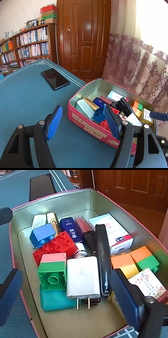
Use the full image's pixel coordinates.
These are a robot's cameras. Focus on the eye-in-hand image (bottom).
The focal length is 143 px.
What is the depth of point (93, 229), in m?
0.24
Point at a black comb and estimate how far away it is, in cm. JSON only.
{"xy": [102, 258], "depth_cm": 17.4}
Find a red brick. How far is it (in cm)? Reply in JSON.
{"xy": [55, 246], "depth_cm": 20.1}
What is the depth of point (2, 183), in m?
0.56
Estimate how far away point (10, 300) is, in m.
0.08
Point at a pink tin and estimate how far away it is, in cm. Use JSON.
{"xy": [92, 200], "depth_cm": 29.9}
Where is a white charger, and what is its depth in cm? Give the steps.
Location: (83, 279)
Edges: (66, 284), (99, 282)
Size in pixels = √((99 − 66)² + (284 − 282)²) = 33 px
Real size ≈ 3.6 cm
Distance = focal length × real size ÷ size in pixels = 143 × 3.6 ÷ 33 = 15.6 cm
